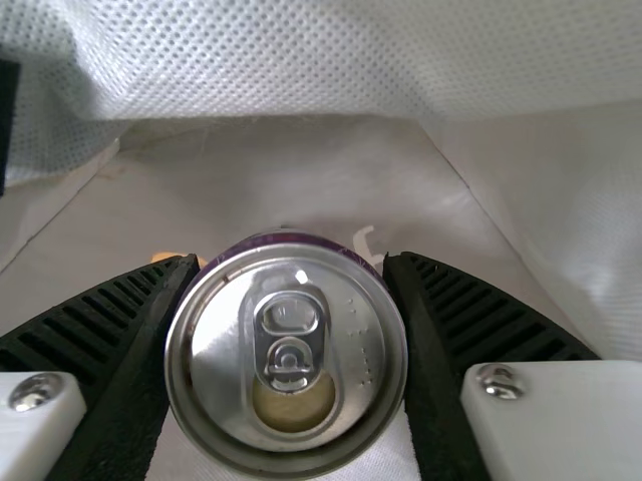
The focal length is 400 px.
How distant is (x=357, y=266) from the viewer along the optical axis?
92mm

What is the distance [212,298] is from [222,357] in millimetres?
14

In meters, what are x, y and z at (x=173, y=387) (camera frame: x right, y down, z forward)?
(-0.033, 0.033, 0.087)

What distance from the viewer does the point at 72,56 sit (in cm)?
6.6

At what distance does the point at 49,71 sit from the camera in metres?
0.066

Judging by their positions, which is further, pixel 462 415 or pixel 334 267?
pixel 334 267

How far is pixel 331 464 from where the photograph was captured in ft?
0.291

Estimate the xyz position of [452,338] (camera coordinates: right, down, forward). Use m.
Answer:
(0.028, 0.021, 0.083)

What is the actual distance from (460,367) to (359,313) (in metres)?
0.027

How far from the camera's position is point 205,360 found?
8.9cm

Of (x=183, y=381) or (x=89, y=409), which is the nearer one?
(x=89, y=409)

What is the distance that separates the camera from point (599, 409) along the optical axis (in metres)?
0.058

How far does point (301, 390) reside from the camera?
0.086m

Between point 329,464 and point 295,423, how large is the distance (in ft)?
0.040

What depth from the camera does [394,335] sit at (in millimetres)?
92

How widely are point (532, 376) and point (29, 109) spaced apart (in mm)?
96

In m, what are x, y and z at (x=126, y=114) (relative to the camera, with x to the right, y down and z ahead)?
(-0.037, -0.024, 0.074)

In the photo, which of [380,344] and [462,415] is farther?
[380,344]

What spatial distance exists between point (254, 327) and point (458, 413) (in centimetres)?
4.6

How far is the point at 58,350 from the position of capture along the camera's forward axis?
7.4cm

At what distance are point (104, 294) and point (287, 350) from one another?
4.6 centimetres
